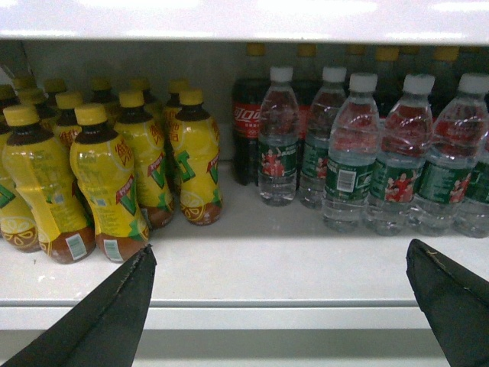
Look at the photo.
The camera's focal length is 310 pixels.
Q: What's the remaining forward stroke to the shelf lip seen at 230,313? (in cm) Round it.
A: approx. 16 centimetres
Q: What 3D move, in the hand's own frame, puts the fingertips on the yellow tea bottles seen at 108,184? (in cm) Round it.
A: left 17 centimetres, down 10 centimetres, forward 22 centimetres
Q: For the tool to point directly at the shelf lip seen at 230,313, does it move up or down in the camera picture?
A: down
